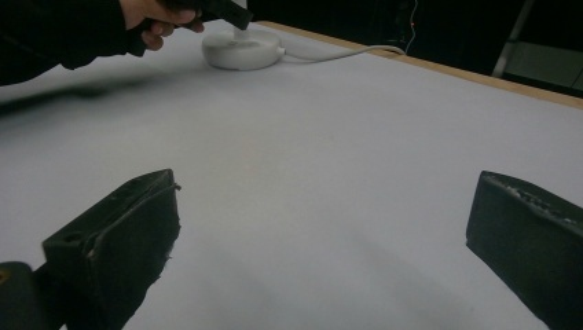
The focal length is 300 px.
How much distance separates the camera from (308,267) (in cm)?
17.5

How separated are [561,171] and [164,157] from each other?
0.339 m

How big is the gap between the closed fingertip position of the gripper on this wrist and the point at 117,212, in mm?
67

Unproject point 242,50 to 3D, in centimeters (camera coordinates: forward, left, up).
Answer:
(40.1, 6.5, 15.4)

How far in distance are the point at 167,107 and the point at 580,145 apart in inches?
16.43

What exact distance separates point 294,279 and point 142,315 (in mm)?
81

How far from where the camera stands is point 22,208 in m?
0.208

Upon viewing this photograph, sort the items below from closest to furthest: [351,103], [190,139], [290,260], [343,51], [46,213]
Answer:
[290,260]
[46,213]
[190,139]
[351,103]
[343,51]

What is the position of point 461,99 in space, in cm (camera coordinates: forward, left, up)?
(35.7, -20.4, 7.8)

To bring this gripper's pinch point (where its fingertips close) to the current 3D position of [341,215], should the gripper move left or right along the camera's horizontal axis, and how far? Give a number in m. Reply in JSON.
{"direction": "right", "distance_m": 0.026}

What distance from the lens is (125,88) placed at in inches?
14.44

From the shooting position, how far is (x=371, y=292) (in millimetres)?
164

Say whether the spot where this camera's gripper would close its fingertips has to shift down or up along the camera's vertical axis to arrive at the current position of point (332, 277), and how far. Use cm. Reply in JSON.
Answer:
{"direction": "down", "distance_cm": 5.8}

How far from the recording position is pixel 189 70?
416 mm

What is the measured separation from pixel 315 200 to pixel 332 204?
1.2 cm

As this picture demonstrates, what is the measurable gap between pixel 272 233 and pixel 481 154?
8.09 inches

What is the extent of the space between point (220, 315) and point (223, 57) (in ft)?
1.123

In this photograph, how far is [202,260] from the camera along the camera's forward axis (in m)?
0.178

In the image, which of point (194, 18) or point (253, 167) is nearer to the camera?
point (253, 167)

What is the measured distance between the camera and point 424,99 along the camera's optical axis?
355mm

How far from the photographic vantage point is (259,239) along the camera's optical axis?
191 millimetres

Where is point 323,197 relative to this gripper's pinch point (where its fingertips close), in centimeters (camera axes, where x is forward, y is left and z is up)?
(11.0, -1.6, -1.8)

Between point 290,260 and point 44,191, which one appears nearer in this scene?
point 290,260

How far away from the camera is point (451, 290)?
165 mm

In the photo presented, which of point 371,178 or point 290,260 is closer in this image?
point 290,260

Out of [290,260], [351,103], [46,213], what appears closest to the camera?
[290,260]

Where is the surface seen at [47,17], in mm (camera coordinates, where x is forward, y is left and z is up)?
(274, 225, 136)
